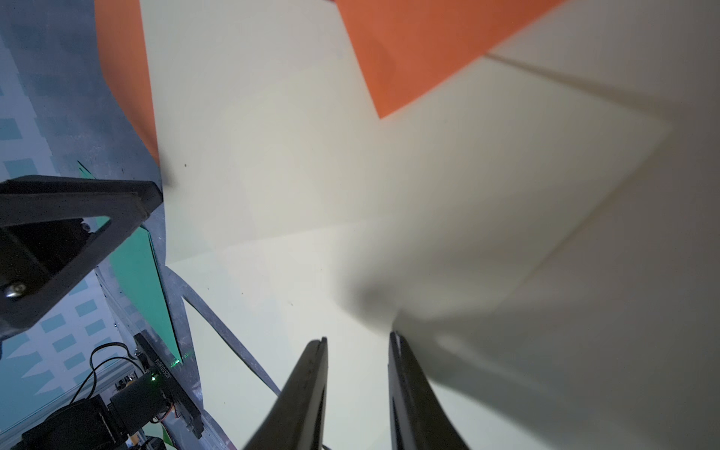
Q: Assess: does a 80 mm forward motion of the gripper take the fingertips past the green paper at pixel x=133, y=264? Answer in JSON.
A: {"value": false}
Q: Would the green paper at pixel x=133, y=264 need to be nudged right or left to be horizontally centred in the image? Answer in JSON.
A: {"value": "right"}
